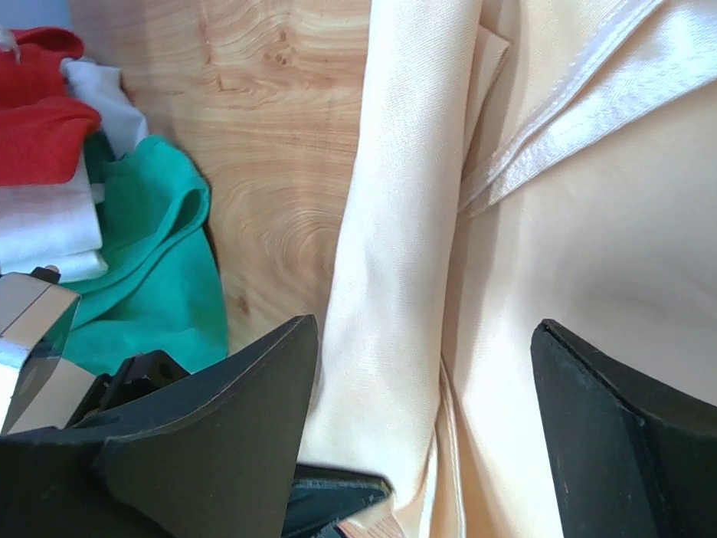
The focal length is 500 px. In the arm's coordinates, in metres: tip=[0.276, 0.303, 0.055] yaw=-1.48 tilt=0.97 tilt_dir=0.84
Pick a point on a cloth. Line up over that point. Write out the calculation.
Cloth: pixel (16, 127)
Where the gripper would land: (501, 302)
Gap right in the image ≈ -0.290 m
Gap up in the image ≈ 0.073 m
Image right, in the arm's axes = (cos(yaw), sin(yaw)) = (cos(-1.48), sin(-1.48)) = (0.091, -0.996)
Image up, in the arm's axes = (-sin(yaw), cos(yaw)) = (0.996, 0.091)
Move = gap right × image right + gap up × image up = -0.290 × (0.091, -0.996) + 0.073 × (0.996, 0.091) = (0.046, 0.295) m
Goal = tip + move = (0.276, 0.303) + (0.046, 0.295) = (0.322, 0.598) m
Length of the move = √(0.046² + 0.295²) = 0.299 m
Lined up before the move (within 0.02 m)? 0.299 ≥ 0.02, so no
